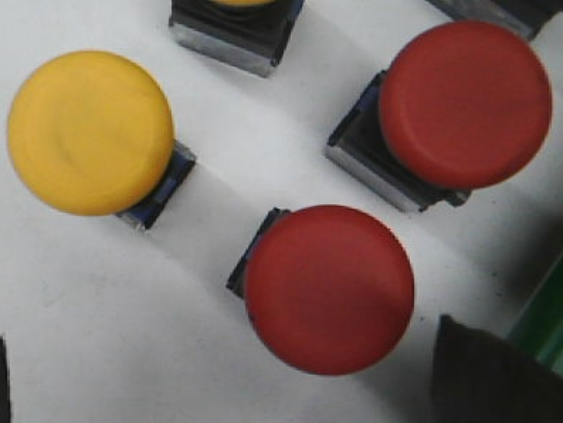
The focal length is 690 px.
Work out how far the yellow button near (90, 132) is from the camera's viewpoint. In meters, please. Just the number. 0.154
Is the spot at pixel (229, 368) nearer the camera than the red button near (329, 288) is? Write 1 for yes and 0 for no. 0
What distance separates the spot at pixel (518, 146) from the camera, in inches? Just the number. 6.4
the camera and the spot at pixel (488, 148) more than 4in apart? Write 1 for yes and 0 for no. 1
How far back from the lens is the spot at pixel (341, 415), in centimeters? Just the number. 22.9
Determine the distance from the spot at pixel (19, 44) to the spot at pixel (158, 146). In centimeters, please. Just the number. 10.1
